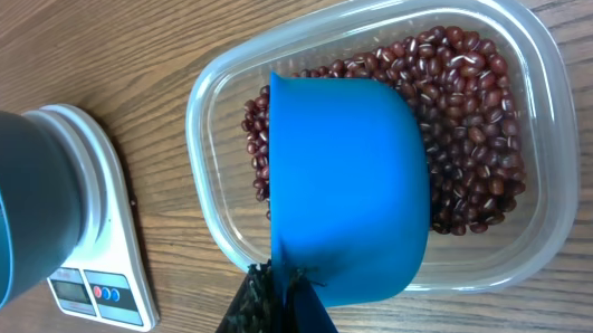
Can you tell me the distance from the gripper's fingers to the white square kitchen scale at x=99, y=282?
(a) 55.3cm
(b) 19.0cm
(c) 32.4cm
c
How far sideways must you move the gripper to be aligned with the blue scoop at x=350, y=205?
right: 1.9cm
Say whether I should move up or down, in my camera's view, to point at the blue scoop at x=350, y=205.
(a) up
(b) down
a
How far must the end effector move forward until its tips are level with the blue scoop at x=350, y=205?
2.1cm
